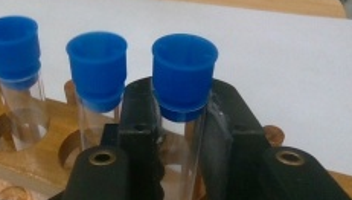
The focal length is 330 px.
What's the camera's distance to pixel x=26, y=107 in cm?
The camera is 11 centimetres from pixel x=26, y=107.
what depth is pixel x=307, y=19 at
I need it in cm.
Estimated at 34 centimetres.
Which of these two is further from the camera: pixel x=46, y=89, pixel x=119, y=57?
Pixel x=46, y=89 is further.
Along the viewing direction, how far away is pixel x=119, y=6 in cm?
It's about 36 centimetres away.
What's the distance from my viewpoint to the blue cap at x=185, y=113 in cm?
7 centimetres, roughly.
